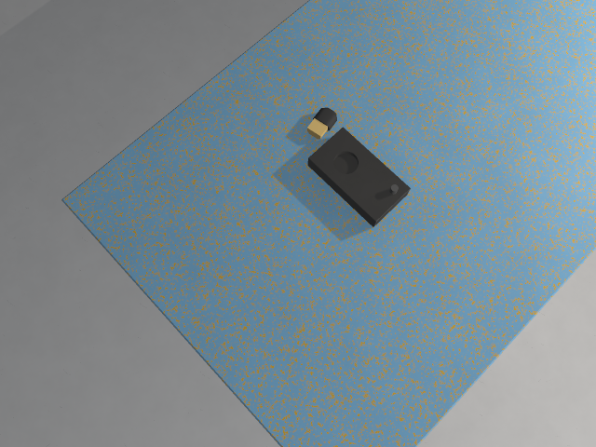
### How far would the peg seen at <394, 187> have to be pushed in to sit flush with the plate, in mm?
11 millimeters.

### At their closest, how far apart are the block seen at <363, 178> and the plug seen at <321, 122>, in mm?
13 millimeters.

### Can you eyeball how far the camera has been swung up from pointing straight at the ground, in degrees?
18 deg.

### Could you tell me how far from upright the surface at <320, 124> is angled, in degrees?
84 deg.

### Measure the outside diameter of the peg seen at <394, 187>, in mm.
9 millimeters.

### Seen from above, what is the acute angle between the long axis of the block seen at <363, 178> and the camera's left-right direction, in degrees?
46 deg.

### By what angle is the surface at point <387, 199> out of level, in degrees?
0 deg.

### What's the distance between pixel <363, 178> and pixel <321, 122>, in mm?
96 millimeters.

